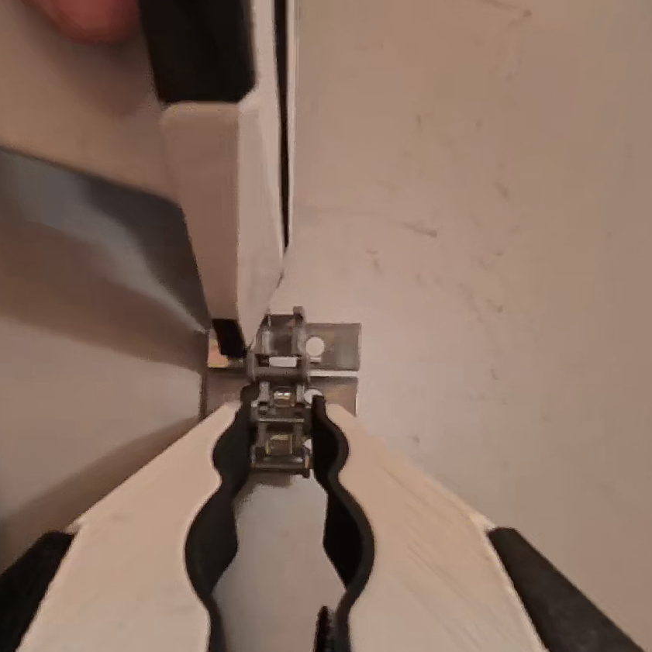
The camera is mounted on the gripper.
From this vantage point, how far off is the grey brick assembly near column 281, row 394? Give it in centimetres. The depth is 15.1 centimetres.
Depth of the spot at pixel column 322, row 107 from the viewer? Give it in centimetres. The depth is 19.9 centimetres.
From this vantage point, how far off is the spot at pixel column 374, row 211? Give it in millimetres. 198 millimetres or so.
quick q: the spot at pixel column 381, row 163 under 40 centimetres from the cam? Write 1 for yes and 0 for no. 1
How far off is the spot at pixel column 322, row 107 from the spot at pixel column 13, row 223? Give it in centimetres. Best guess: 9.4 centimetres.
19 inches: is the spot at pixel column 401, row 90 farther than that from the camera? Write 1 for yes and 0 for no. 0
